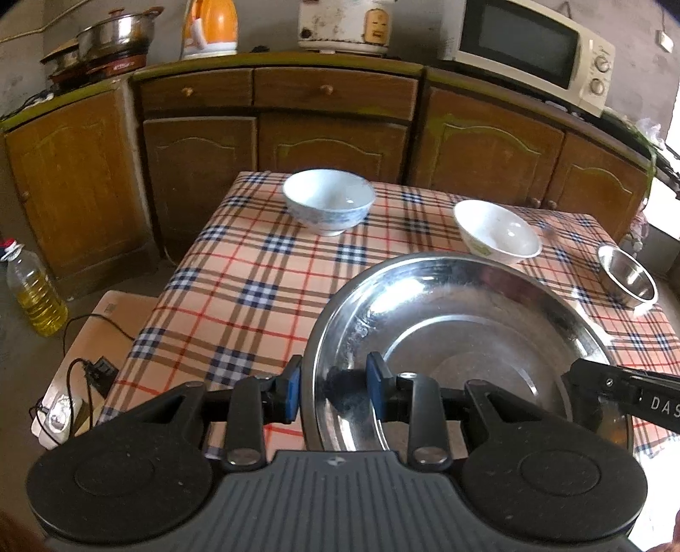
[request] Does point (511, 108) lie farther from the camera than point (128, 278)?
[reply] no
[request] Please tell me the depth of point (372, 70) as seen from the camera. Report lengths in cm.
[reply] 57.6 cm
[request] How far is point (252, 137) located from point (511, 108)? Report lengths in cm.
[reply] 63.6 cm
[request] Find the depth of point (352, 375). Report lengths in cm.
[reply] 15.9 cm
